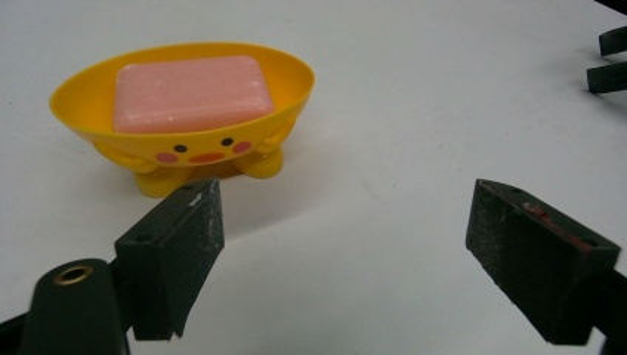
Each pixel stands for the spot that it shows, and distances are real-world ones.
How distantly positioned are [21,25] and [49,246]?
0.230 m

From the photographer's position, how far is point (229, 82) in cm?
16.7

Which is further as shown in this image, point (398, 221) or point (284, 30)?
point (284, 30)

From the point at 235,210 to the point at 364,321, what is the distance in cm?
9.1

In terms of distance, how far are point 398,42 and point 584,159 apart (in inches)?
7.38

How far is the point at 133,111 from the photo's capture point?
0.147 meters

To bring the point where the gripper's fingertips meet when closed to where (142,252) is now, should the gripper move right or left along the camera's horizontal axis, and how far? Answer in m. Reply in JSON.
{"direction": "left", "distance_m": 0.043}

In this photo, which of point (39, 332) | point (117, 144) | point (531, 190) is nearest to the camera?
point (39, 332)

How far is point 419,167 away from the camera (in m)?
0.219

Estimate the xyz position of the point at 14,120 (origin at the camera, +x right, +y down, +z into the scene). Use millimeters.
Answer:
(-198, -38, 211)

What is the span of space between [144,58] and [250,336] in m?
0.157

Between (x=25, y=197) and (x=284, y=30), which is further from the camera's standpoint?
(x=284, y=30)

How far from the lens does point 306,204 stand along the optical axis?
0.633ft

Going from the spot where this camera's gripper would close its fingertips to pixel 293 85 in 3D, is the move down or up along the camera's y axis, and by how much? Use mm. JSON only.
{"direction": "up", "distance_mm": 62}

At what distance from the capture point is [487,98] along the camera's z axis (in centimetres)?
27.5

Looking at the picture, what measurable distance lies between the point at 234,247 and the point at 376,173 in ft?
0.332

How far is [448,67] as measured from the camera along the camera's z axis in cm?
29.8

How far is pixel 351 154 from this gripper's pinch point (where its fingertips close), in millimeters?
110

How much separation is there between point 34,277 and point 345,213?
161 millimetres

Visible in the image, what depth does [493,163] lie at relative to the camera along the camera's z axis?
22.8 cm

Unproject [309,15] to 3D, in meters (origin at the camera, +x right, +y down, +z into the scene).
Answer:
(-0.004, -0.169, 0.333)

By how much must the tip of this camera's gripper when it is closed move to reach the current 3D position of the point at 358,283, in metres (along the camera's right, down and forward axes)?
(0.014, 0.047, 0.053)

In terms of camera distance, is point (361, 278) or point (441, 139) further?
point (441, 139)

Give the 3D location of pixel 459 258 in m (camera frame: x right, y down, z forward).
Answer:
(0.082, 0.045, 0.181)

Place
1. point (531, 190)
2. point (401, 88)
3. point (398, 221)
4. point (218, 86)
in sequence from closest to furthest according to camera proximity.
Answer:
point (218, 86) < point (398, 221) < point (531, 190) < point (401, 88)

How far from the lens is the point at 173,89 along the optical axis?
15.9cm

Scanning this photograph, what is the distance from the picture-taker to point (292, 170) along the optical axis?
20.7 centimetres
